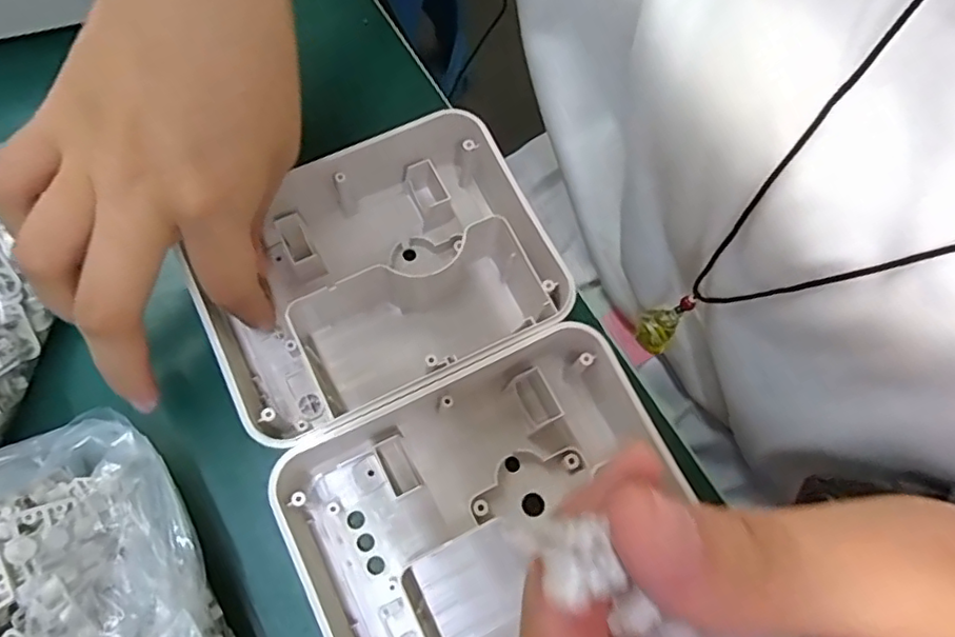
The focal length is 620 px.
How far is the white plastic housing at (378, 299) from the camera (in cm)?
24.9
